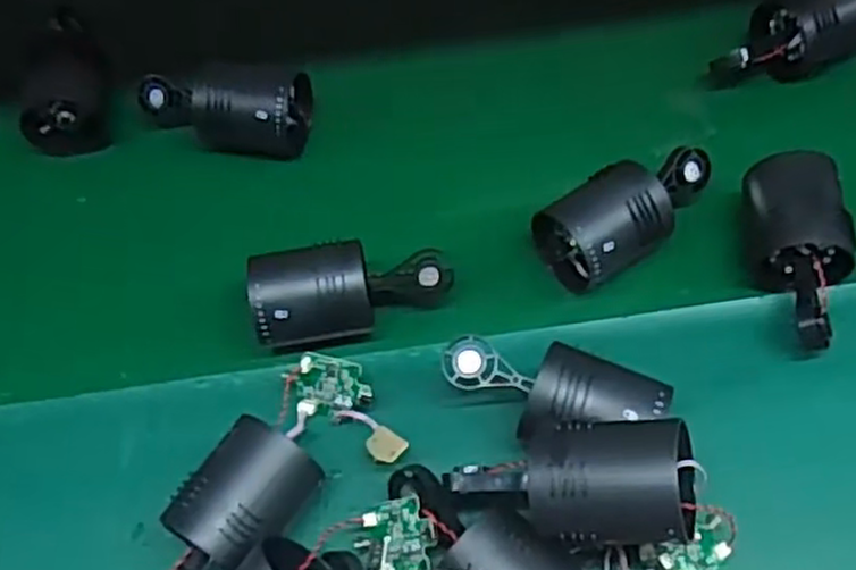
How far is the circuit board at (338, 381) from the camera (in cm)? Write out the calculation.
Endpoints: (294, 381), (373, 397)
True size ≈ 4.4 cm
Apparent size = sqrt((373 - 294)^2 + (397 - 381)^2) = 81 px
Focal length ≈ 860 px
Distance = focal length * true size / apparent size = 860 * 4.4 / 81 = 46.7 cm
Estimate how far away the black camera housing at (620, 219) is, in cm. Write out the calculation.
Endpoints: (546, 265), (707, 154)
True size ≈ 11.8 cm
Apparent size = sqrt((707 - 546)^2 + (265 - 154)^2) = 196 px
Distance = focal length * true size / apparent size = 860 * 11.8 / 196 = 51.8 cm
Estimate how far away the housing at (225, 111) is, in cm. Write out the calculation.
Endpoints: (137, 102), (314, 114)
True size ≈ 12.0 cm
Apparent size = sqrt((314 - 137)^2 + (114 - 102)^2) = 177 px
Distance = focal length * true size / apparent size = 860 * 12.0 / 177 = 58.3 cm
